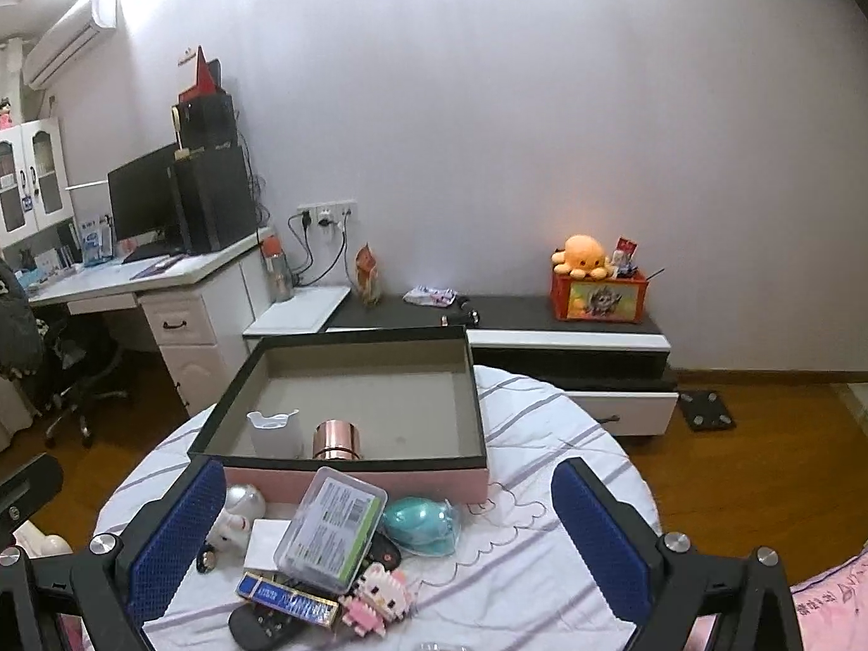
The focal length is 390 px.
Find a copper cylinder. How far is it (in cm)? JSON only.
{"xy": [335, 439], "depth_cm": 36.1}
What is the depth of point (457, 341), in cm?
50.3
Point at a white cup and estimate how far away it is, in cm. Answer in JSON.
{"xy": [275, 433], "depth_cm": 36.6}
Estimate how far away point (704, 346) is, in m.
1.322
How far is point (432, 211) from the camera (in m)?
1.370
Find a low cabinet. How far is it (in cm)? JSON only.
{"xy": [571, 335], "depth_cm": 114.5}
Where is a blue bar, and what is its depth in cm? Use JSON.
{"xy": [286, 598], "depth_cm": 23.5}
